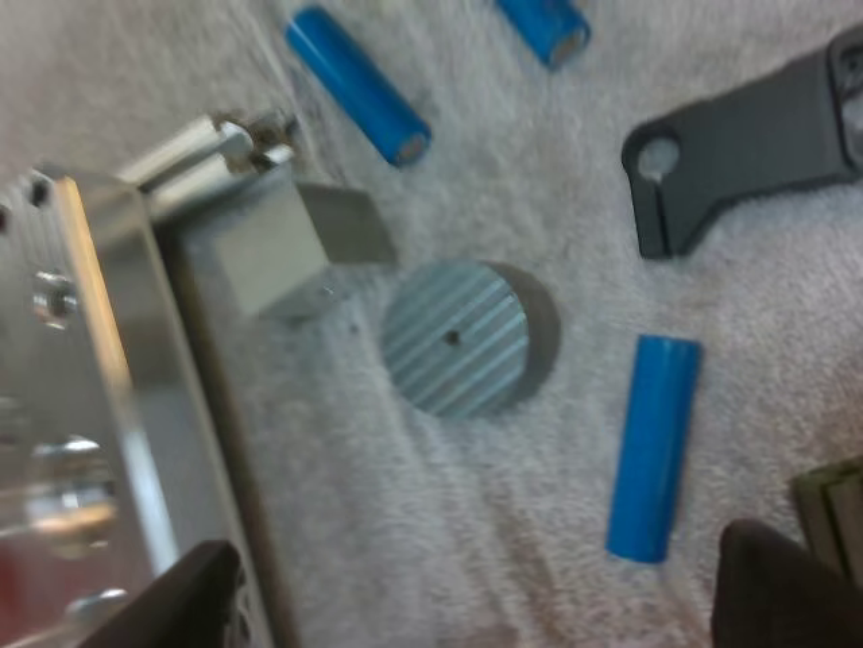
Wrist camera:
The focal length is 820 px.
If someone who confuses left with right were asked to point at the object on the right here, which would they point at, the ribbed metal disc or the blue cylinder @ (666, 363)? the ribbed metal disc
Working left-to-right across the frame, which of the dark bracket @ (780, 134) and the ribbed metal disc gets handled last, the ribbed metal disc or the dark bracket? the dark bracket
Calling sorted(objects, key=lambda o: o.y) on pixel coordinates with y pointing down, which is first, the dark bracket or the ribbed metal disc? the dark bracket
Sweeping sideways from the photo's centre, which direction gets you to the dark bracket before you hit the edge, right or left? right
